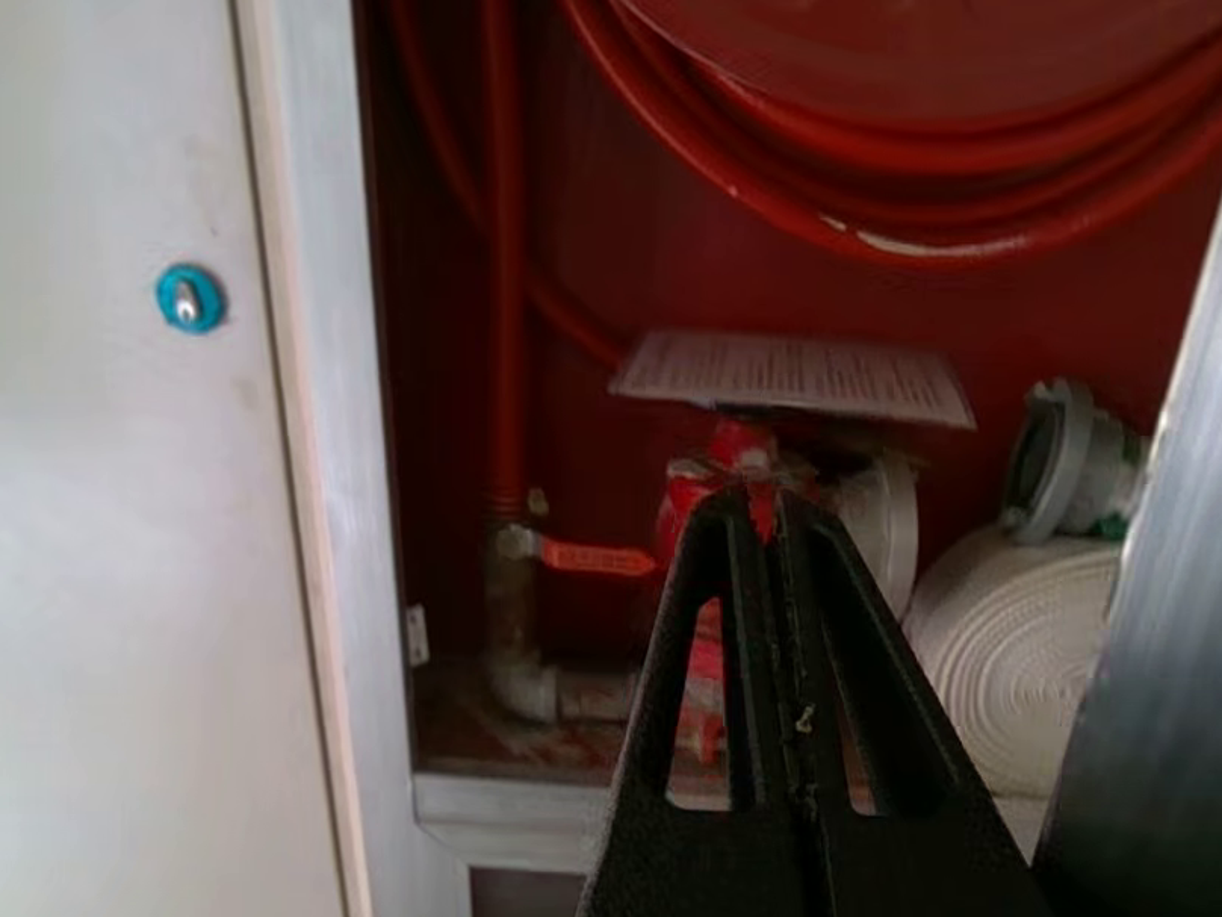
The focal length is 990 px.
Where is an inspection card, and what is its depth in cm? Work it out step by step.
Location: (793, 376)
Endpoints: (625, 361), (963, 390)
Size in pixels = √((963 - 625)² + (390 - 361)²) = 339 px
Real size ≈ 19.7 cm
Distance = focal length × real size / size in pixels = 990 × 19.7 / 339 = 57.5 cm
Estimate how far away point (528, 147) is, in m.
0.625
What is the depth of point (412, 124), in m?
0.585
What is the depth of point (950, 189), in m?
0.543
